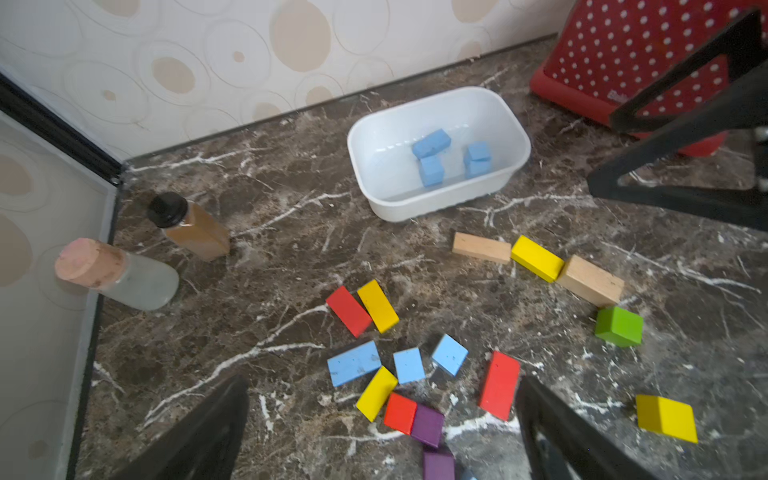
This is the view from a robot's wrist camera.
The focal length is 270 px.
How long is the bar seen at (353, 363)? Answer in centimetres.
Around 6.0 cm.
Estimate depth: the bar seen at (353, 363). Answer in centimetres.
Around 31.7 cm.
